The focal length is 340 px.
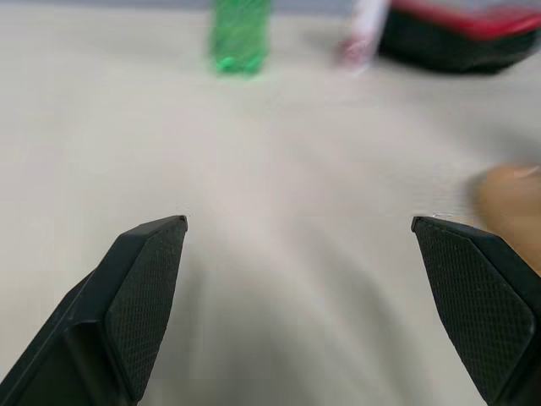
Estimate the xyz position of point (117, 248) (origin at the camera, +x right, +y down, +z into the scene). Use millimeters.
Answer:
(-34, 10, 73)

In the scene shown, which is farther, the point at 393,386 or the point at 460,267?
the point at 393,386

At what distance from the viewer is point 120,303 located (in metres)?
0.062

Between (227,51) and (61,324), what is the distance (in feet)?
1.071

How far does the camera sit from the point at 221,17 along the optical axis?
0.318 m

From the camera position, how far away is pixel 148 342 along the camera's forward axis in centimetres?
7.1

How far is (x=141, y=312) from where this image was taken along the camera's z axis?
69 millimetres

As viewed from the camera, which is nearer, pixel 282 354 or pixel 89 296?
pixel 89 296

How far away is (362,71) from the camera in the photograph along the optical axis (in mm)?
408

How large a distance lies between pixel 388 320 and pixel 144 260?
10.7 centimetres

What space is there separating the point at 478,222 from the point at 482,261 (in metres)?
0.157

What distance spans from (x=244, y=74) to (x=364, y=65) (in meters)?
0.153

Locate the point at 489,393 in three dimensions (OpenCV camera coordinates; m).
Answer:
(0.044, 0.039, 0.067)

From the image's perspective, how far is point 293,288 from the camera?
148 millimetres

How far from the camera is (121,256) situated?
70 millimetres

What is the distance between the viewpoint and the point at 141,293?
0.070 meters

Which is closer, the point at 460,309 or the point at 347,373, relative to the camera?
the point at 460,309
